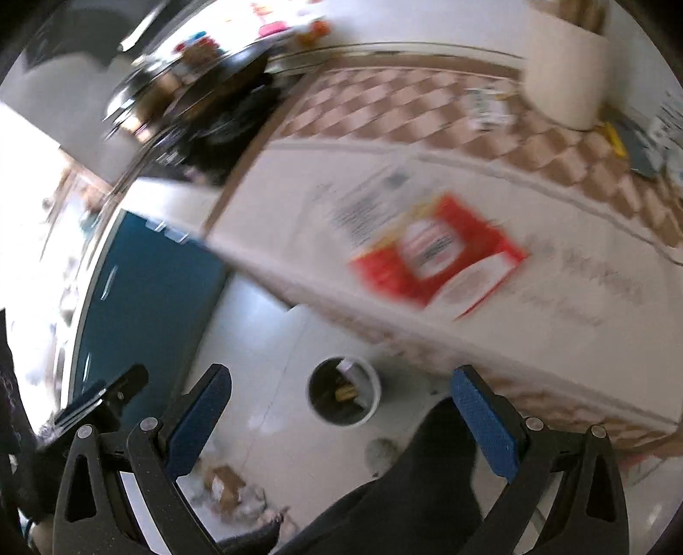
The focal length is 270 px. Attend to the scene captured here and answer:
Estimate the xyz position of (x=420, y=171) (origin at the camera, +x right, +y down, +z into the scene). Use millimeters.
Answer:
(105, -142, 324)

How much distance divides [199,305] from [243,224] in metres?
1.086

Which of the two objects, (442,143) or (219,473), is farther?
(219,473)

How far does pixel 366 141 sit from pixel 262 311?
1062mm

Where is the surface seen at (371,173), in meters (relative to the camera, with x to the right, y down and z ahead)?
(0.042, -0.144, 0.349)

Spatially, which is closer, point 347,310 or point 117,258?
point 347,310

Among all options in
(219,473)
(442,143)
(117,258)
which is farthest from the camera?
(219,473)

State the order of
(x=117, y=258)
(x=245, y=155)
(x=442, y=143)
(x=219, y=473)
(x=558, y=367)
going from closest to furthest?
(x=558, y=367), (x=442, y=143), (x=245, y=155), (x=117, y=258), (x=219, y=473)

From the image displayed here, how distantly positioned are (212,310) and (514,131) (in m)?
1.523

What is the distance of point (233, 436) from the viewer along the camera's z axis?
3.610ft

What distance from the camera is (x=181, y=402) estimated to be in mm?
74

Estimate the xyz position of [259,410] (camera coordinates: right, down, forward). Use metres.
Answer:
(-0.389, 0.624, 1.102)

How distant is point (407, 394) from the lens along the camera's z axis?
3.022 ft

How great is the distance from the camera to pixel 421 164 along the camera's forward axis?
32.7 cm

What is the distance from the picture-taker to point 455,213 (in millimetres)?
286

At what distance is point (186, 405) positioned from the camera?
0.242 feet

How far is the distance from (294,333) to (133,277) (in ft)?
2.548

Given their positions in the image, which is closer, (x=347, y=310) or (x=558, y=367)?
(x=558, y=367)

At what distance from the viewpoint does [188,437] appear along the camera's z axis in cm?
6.7

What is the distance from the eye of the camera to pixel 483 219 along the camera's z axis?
273mm

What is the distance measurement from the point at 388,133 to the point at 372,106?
0.304ft

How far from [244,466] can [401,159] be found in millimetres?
1423

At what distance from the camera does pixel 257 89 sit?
447 mm
